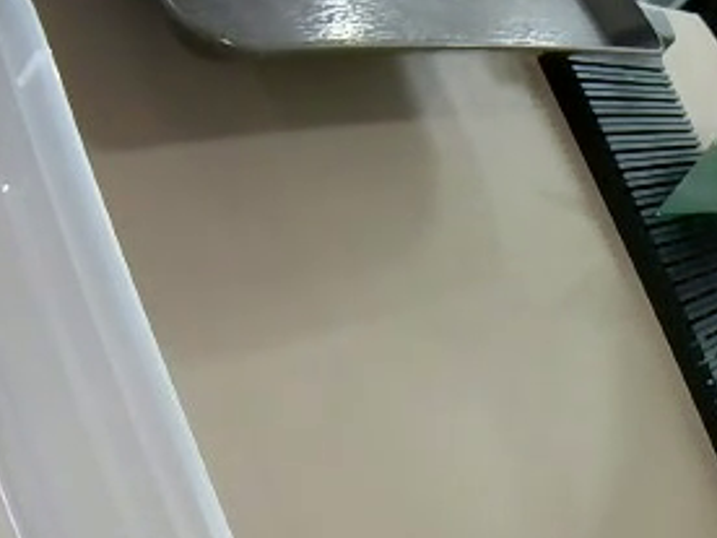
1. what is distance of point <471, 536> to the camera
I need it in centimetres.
46.7 centimetres.
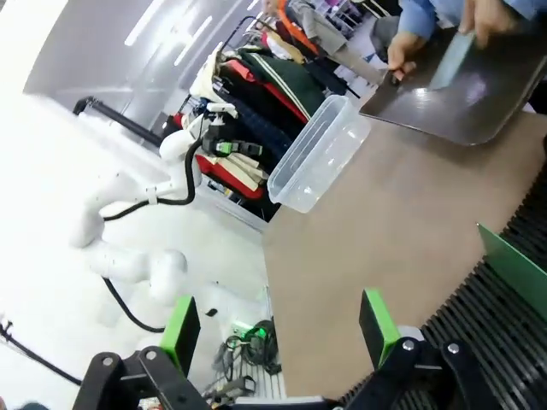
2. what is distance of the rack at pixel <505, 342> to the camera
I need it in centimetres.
20.7 centimetres.
